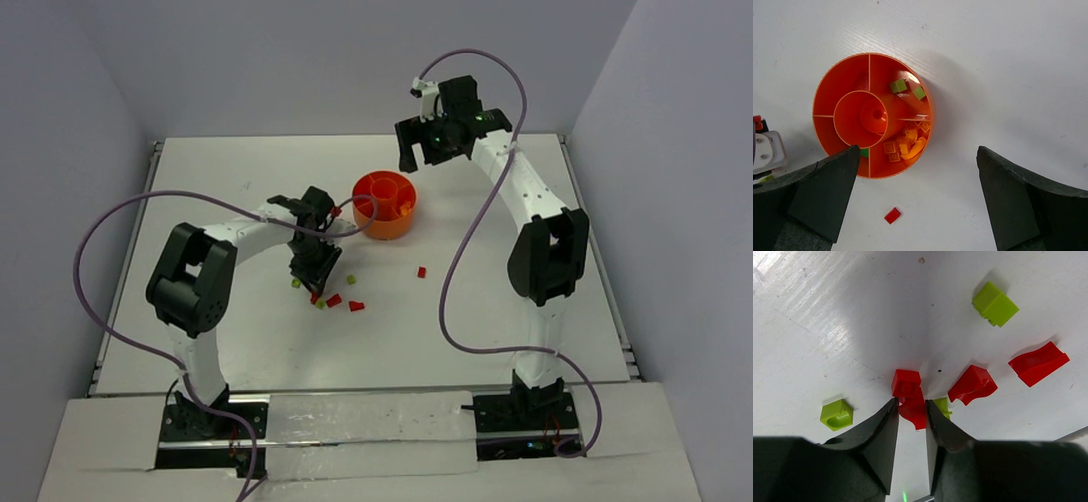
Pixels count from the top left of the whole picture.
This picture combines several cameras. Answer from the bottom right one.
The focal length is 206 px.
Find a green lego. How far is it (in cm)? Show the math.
Pixel: (995, 303)
Endpoints: (979, 291), (1008, 320)
Apparent size = sqrt((1008 - 979)^2 + (320 - 291)^2) = 41 px
Real size ≈ 2.2 cm
Distance from the camera = focal length * real size / apparent size = 206 * 2.2 / 41 = 11.1 cm
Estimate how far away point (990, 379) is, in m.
0.143
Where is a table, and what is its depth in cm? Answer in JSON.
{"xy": [831, 319], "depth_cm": 10.6}
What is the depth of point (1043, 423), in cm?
22.7
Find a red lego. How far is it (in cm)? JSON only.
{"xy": [909, 395], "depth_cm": 14.0}
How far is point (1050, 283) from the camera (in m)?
0.114
